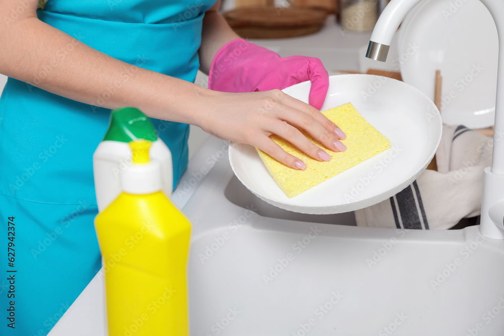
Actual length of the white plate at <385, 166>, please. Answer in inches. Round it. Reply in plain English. 10 inches or so.
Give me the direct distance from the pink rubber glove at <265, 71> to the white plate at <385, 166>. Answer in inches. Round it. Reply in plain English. Best guess: 9 inches.
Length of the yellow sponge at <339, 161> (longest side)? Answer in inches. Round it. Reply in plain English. About 6 inches, I think.
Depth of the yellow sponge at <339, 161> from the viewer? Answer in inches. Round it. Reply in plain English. I'd say 36 inches.
